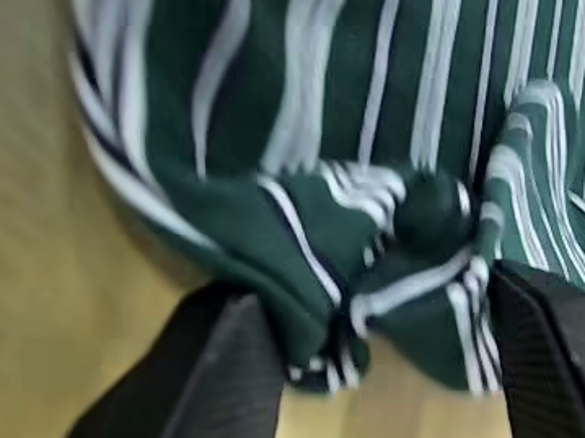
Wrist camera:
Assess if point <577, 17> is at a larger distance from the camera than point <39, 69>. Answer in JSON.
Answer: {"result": true}
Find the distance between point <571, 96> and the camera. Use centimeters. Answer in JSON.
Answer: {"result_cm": 16.2}
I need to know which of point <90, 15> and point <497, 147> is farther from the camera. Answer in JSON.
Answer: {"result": "point <497, 147>"}
